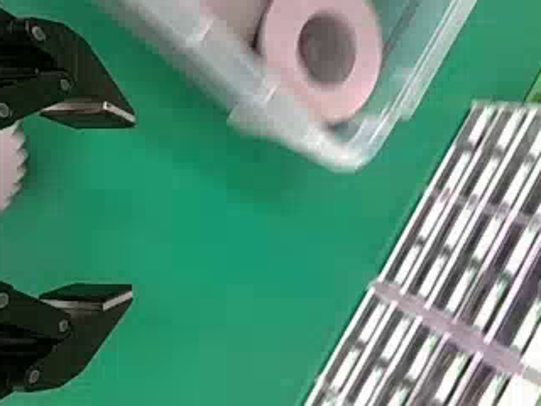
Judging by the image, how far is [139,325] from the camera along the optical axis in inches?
14.18

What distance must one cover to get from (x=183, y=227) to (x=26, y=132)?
0.480 feet

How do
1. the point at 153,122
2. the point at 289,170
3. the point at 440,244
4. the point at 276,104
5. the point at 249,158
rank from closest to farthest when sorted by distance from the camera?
1. the point at 276,104
2. the point at 153,122
3. the point at 249,158
4. the point at 289,170
5. the point at 440,244

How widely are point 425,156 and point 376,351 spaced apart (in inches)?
11.63

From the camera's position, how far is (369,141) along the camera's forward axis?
0.868 feet

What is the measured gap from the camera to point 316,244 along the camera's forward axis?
466 mm

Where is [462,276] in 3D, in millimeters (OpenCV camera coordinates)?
(255, 98, 469)

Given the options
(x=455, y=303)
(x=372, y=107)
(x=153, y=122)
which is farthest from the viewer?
(x=455, y=303)

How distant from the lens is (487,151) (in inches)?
20.30

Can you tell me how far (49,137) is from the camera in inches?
10.87

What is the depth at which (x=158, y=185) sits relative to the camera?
0.330 metres

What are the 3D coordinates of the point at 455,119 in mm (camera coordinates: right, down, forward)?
(292, -132, 560)

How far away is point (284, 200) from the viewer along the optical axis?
415mm

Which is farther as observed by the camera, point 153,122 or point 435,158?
point 435,158

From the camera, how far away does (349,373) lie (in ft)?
1.687

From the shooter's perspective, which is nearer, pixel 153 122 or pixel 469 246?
pixel 153 122

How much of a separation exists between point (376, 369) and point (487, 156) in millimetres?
344

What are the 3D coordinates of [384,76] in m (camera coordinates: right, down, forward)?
(0.093, -0.102, 0.291)

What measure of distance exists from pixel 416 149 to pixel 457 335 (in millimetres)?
261

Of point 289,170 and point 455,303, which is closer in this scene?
point 289,170

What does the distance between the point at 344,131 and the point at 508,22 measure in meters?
0.495

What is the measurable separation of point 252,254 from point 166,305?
0.104 meters

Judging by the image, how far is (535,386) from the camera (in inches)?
17.32
